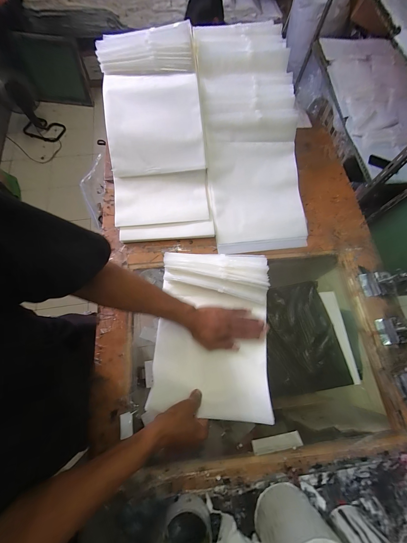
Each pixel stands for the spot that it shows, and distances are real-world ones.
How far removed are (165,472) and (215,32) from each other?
3.512 ft

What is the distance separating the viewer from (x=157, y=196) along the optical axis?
0.61 metres

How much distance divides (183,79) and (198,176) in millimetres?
245

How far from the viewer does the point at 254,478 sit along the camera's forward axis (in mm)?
425

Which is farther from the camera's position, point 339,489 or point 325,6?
point 325,6

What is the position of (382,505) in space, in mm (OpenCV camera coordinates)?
(335, 438, 415)

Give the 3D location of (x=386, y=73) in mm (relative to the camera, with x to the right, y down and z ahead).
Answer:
(1120, -1214, 1356)

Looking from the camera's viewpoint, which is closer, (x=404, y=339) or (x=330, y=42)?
(x=404, y=339)

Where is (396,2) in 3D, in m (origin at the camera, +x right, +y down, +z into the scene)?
(0.911, -1.269, 1.045)

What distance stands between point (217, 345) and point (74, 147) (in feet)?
5.99

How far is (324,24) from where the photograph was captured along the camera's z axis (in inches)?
56.82

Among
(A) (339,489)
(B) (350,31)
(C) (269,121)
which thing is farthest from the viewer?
(B) (350,31)

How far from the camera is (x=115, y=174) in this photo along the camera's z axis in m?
0.59

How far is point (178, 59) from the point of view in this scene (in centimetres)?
56.9

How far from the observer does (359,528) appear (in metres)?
0.36

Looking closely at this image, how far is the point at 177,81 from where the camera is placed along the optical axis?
22.89 inches

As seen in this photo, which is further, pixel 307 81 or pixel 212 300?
pixel 307 81

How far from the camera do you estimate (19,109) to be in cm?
150.0

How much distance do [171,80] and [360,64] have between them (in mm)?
1557

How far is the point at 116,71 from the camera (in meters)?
0.58

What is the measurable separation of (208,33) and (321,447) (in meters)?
1.06

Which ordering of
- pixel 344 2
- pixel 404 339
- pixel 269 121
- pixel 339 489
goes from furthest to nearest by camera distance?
1. pixel 344 2
2. pixel 269 121
3. pixel 404 339
4. pixel 339 489

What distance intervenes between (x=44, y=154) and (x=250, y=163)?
168.4 centimetres
